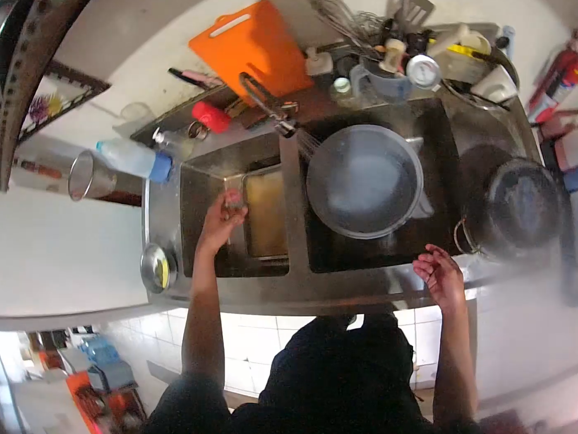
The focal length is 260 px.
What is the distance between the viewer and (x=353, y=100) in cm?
64.9

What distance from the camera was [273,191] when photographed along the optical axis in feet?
3.589

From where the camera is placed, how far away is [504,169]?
371 millimetres

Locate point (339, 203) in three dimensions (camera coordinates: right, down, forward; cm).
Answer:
(16.6, -4.4, 82.1)

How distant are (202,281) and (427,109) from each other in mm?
820

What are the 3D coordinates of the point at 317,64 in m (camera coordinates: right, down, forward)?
(0.070, -0.418, 0.609)

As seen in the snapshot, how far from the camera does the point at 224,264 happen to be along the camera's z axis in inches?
46.63

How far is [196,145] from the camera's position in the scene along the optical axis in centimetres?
94.7

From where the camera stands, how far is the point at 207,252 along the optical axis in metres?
0.477

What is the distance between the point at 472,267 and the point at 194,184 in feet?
3.406

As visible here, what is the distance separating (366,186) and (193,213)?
0.691 meters

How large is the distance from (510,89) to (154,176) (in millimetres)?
1324

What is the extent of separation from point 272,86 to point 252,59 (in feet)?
0.338

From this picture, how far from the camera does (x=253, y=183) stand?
1130 mm

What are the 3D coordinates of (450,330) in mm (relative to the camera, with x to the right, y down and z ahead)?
(308, 230, 390)

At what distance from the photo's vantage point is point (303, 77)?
65.5 centimetres

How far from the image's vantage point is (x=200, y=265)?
463 millimetres
